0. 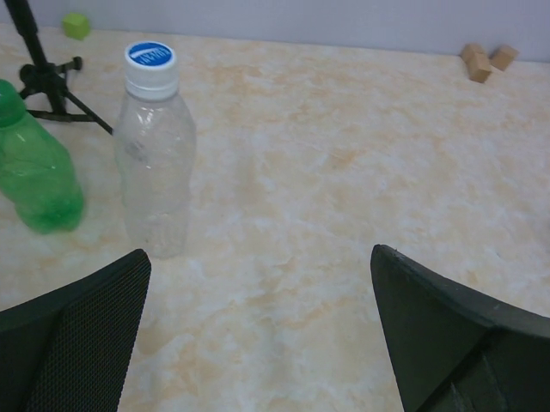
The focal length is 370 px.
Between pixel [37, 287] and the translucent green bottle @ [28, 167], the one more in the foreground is the translucent green bottle @ [28, 167].
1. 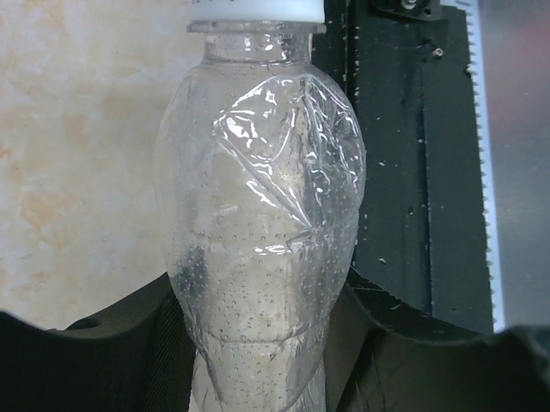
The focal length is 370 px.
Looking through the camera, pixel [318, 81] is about 8 cm away.
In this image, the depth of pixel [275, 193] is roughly 8 cm.
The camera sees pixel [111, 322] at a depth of 7 cm.
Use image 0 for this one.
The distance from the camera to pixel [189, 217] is 40 cm.
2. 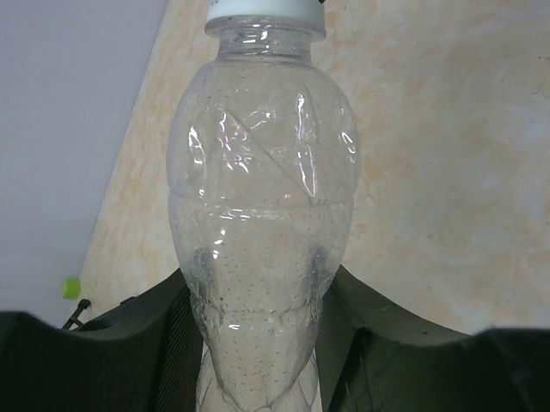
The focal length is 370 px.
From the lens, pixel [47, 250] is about 63 cm away.
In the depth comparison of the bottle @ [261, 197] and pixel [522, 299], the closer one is the bottle @ [261, 197].
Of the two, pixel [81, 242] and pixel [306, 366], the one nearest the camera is pixel [306, 366].
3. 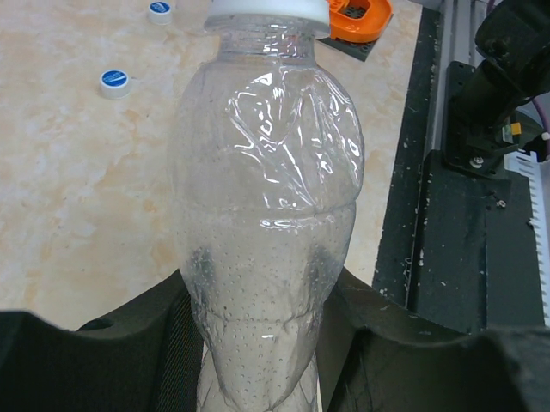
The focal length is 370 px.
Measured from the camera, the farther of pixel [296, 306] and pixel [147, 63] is pixel [147, 63].
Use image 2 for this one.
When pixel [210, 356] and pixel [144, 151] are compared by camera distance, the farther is pixel [144, 151].
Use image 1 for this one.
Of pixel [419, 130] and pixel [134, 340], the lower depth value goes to pixel [134, 340].
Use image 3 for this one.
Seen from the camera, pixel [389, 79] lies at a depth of 49 cm.
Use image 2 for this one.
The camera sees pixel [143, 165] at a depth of 57 cm.
